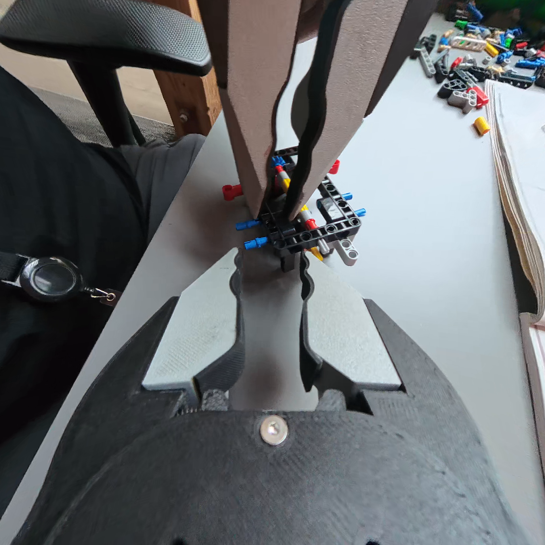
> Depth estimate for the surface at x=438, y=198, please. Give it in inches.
It's about 7.7 inches away.
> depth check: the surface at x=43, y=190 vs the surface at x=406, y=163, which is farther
The surface at x=406, y=163 is the more distant one.
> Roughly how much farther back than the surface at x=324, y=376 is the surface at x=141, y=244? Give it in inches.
by 7.6 inches
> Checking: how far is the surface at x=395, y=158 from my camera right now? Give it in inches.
Somewhere near 8.2 inches.
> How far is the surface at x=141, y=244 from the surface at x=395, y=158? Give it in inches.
Around 10.9 inches, point to point.
